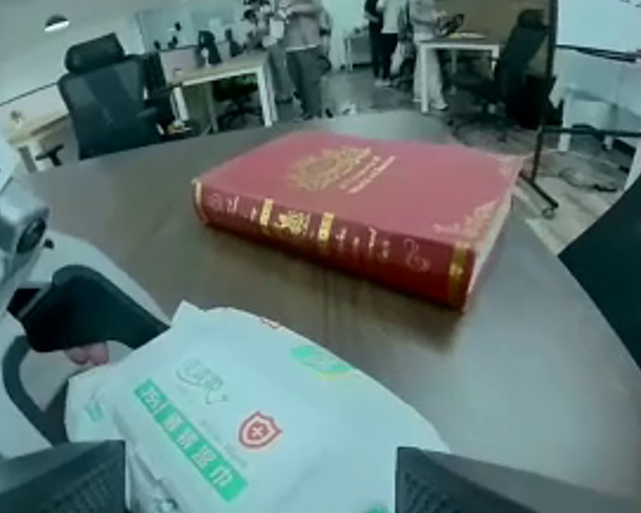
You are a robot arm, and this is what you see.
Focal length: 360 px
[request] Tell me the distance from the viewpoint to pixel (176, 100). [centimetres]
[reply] Its depth is about 263.4 centimetres.
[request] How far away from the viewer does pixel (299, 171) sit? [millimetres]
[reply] Its depth is about 349 millimetres.
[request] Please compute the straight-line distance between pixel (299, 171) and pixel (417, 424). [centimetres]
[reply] It's about 26.8 centimetres.
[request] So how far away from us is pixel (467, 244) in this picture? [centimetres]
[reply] It's about 21.5 centimetres away.
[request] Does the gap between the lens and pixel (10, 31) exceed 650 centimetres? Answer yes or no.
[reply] No
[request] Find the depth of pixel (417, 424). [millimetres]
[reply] Around 136 millimetres.
